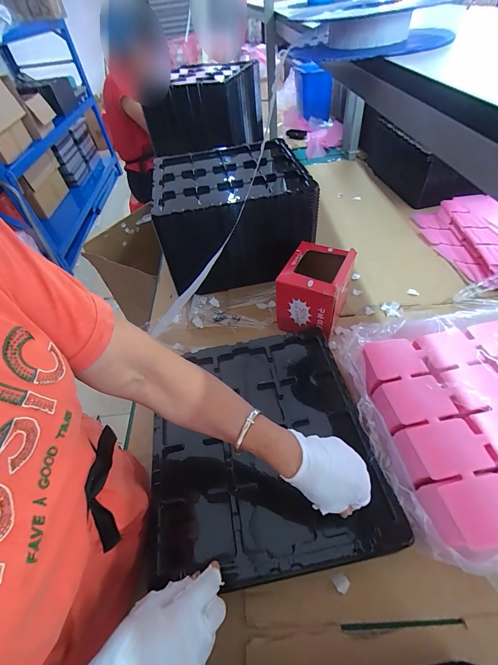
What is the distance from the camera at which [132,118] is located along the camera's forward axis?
153.0 centimetres

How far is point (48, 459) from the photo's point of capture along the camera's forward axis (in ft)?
0.765

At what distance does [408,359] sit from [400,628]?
37.2cm

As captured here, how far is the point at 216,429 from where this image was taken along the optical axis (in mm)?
357

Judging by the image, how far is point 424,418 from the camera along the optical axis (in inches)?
18.80

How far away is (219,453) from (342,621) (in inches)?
12.81

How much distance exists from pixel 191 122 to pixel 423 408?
47.56 inches

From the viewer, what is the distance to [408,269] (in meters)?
0.874

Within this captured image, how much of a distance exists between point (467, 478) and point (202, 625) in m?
0.375

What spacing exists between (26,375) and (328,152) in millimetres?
1517

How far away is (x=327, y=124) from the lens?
4.972 feet

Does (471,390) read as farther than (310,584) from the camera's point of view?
Yes

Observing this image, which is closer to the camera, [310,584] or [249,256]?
[310,584]

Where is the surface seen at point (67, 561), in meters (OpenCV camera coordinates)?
(-0.136, 0.172, 0.231)

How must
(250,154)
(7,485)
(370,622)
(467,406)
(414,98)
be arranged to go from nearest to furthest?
(7,485)
(414,98)
(370,622)
(467,406)
(250,154)

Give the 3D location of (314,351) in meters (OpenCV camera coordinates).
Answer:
(0.128, 0.037, 0.600)

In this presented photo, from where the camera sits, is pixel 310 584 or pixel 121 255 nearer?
pixel 310 584

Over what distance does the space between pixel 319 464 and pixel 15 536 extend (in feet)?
0.906

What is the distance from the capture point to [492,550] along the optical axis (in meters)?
0.367

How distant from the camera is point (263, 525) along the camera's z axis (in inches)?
20.18

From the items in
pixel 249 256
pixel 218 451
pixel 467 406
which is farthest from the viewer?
pixel 249 256

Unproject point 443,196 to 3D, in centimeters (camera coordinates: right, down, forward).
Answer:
(65.0, -45.4, 102.7)

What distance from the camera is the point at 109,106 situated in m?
1.661
